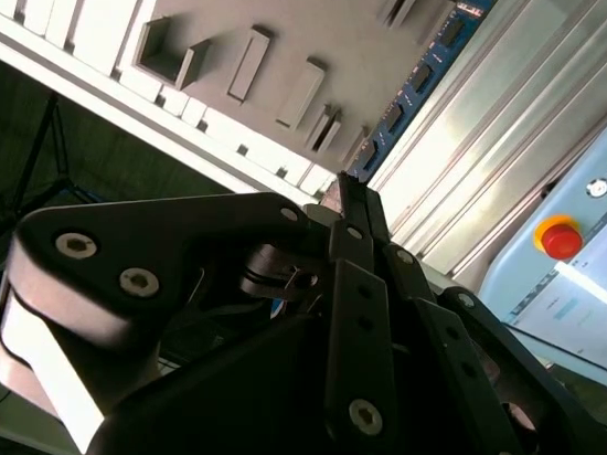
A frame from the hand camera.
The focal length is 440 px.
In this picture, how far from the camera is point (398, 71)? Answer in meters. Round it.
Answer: Roughly 0.34 meters.
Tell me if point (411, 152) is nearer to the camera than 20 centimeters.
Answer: No.
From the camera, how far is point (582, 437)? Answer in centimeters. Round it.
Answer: Roughly 8 centimeters.
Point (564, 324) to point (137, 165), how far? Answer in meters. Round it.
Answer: Roughly 1.18 meters.
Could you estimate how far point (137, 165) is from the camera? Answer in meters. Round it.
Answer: Roughly 1.29 meters.
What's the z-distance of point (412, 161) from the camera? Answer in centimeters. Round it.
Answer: Roughly 38 centimeters.
